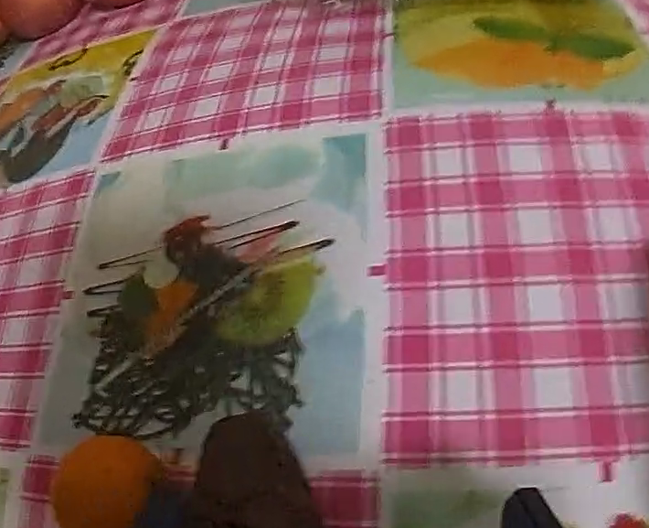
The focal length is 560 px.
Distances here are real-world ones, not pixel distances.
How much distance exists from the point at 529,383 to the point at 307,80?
0.148 meters

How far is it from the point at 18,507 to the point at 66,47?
283mm

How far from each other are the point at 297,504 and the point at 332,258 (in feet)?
0.267

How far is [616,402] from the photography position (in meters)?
0.133

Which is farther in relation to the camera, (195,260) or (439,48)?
(439,48)

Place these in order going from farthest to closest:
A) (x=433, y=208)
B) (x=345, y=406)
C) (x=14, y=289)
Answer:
(x=14, y=289) → (x=433, y=208) → (x=345, y=406)

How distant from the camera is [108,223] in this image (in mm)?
208

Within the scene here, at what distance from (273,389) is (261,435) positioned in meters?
0.026

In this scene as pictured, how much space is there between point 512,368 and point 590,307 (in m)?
0.030

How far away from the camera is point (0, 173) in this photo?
0.823ft

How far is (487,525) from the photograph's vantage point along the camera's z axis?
124mm

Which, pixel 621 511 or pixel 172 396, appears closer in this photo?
pixel 621 511

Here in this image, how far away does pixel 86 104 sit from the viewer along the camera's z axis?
0.260 metres

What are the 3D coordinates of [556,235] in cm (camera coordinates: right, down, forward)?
(7.0, -1.0, 16.2)

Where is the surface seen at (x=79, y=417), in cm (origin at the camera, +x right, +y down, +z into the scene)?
(-8.2, 4.8, 16.8)

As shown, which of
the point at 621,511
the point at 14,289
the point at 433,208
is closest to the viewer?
the point at 621,511

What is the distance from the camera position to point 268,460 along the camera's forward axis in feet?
0.413

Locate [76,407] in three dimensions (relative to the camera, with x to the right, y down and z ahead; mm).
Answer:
(-84, 46, 170)

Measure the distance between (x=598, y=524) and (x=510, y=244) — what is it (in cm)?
8.5

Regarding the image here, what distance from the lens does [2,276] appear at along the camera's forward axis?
0.212 m

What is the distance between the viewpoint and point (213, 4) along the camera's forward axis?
0.979 feet

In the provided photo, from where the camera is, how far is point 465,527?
12.5cm

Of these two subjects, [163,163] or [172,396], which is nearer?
[172,396]
